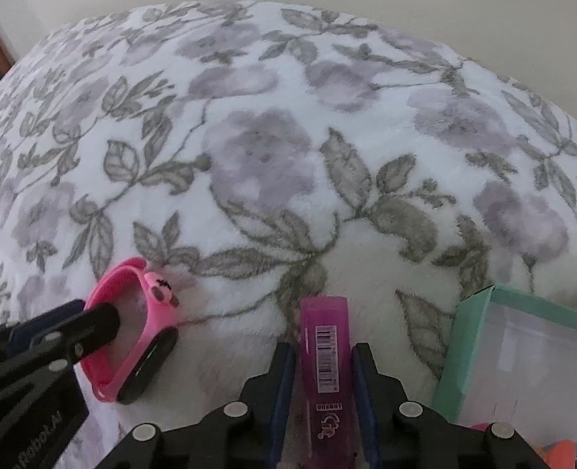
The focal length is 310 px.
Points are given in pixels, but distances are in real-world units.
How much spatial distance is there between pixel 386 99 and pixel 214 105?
11.0cm

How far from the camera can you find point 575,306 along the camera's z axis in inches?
4.41

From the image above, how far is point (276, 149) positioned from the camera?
16.4cm

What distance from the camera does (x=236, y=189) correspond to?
0.155m

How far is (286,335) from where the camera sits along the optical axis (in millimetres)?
124

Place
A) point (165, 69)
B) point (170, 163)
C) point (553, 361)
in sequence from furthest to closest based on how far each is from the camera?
point (165, 69)
point (170, 163)
point (553, 361)

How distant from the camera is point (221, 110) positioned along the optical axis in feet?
0.598

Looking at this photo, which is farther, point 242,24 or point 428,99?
point 242,24

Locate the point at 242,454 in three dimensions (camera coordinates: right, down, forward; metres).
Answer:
(-0.013, 0.053, 0.060)

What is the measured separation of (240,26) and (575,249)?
318 mm

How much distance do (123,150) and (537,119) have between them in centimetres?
30.6

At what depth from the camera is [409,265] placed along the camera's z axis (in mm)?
131

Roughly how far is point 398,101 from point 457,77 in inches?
2.78

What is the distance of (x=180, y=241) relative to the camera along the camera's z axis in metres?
0.147

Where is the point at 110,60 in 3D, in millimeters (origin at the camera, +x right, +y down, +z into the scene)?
(-193, -190, 246)

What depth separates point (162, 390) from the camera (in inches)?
4.63

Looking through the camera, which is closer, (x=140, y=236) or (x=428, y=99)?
(x=140, y=236)

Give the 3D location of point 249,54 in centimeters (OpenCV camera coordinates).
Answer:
(-3.4, -14.3, 20.9)

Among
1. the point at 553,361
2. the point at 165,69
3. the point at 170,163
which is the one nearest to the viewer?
the point at 553,361

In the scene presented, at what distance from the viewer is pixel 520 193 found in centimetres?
14.3

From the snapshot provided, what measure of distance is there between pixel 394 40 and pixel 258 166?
0.171 meters

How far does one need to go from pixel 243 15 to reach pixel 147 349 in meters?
0.296

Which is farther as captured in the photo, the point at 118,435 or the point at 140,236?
the point at 140,236
